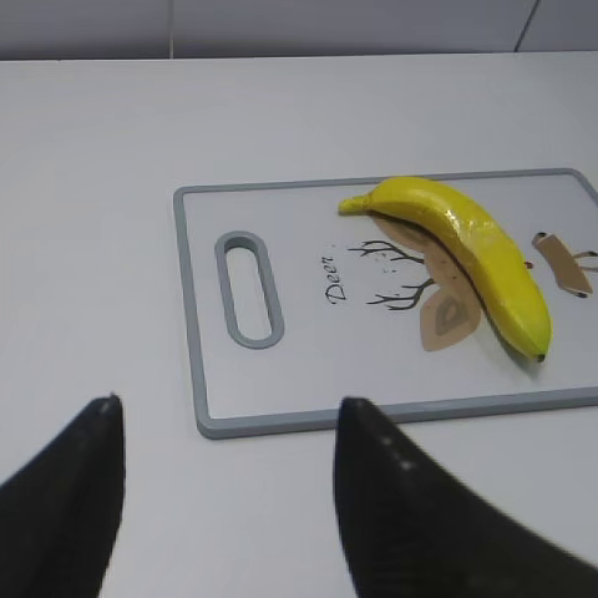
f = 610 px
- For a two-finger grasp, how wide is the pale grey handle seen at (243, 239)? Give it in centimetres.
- Something like 4.0 centimetres.
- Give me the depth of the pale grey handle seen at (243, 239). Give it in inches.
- Depth: 19.1 inches.
